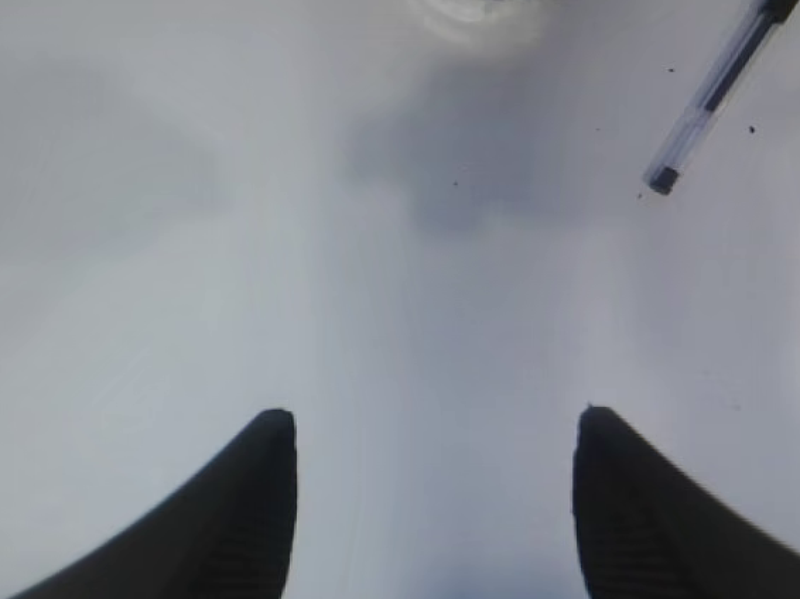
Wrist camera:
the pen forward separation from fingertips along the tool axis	19.8 centimetres.
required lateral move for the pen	Right.
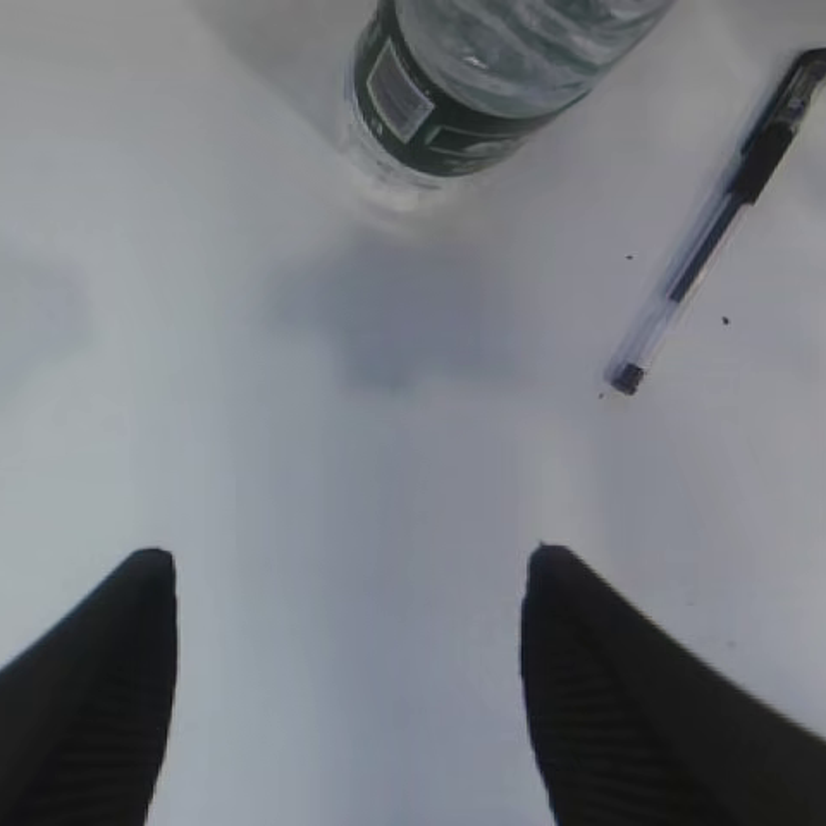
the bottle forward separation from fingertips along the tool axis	11.3 centimetres.
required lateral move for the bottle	Right.
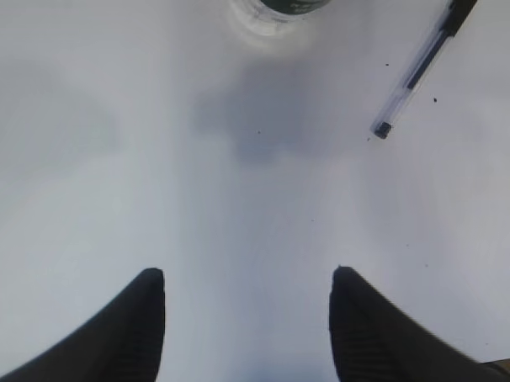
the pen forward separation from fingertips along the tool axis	18.7 centimetres.
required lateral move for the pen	Right.
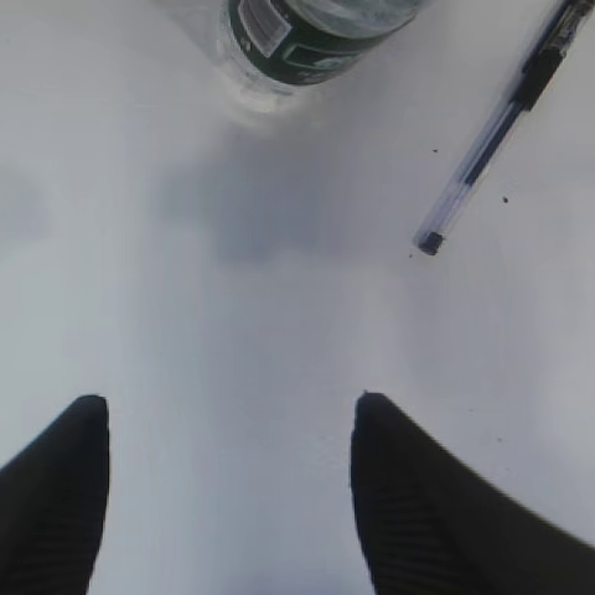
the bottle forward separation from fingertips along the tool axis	12.7 centimetres.
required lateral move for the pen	Right.
